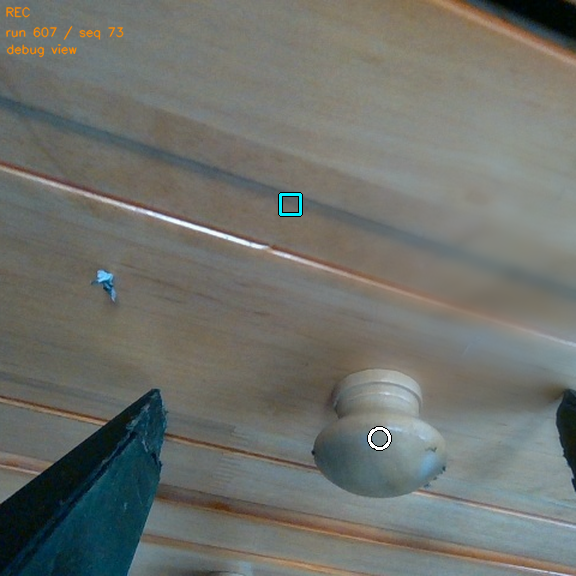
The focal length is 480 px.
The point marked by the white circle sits 1.5 centimetres from the gripper's fingertips.
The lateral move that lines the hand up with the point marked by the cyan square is 1.1 centimetres to the left.
